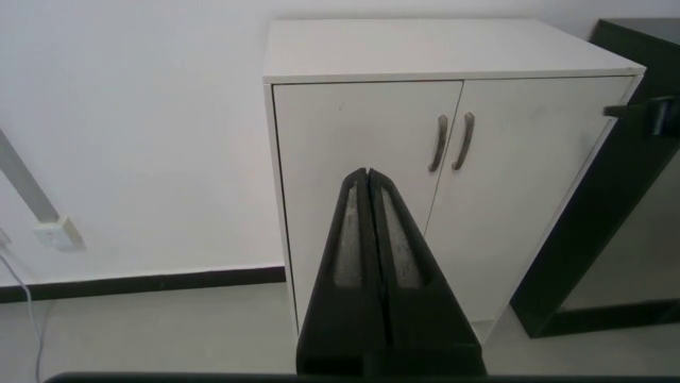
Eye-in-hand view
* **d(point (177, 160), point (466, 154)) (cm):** 52.9
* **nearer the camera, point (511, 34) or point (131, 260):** point (511, 34)
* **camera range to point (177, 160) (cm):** 67.8
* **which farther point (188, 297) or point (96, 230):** point (188, 297)
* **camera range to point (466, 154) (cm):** 45.5
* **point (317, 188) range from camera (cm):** 45.0
